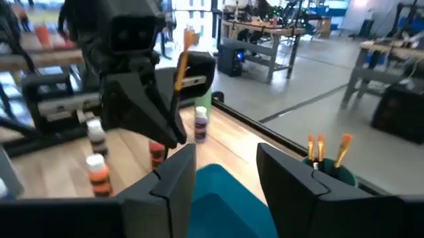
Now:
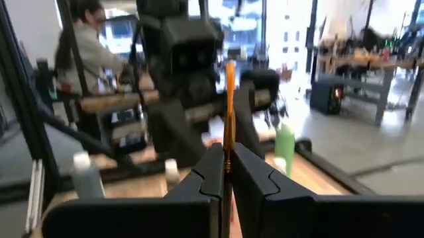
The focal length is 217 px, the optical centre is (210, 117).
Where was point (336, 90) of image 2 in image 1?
[238, 54]
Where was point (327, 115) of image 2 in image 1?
[231, 76]
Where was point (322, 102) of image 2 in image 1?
[228, 64]
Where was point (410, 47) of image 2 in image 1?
[290, 17]
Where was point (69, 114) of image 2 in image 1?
out of view
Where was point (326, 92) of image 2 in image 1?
[231, 56]
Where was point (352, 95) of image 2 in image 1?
[250, 58]
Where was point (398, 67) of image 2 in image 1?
[282, 34]
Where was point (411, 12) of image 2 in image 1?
out of view
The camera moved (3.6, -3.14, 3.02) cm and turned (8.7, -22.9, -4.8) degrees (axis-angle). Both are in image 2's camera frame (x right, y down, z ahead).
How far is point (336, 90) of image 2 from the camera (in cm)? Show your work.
In image 1: (238, 54)
Lens distortion: small
With the camera's turn undone = (238, 54) rotated by (-8.7, 22.9, 4.8) degrees = (339, 89)
Parallax in x = 339 - 336 = 3 px, too small to triangulate
Depth ~ 319.3 cm
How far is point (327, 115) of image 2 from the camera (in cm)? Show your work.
In image 1: (231, 76)
Lens distortion: small
With the camera's turn undone = (231, 76) rotated by (-8.7, 22.9, 4.8) degrees = (329, 113)
Parallax in x = 329 - 327 = 2 px, too small to triangulate
Depth ~ 331.3 cm
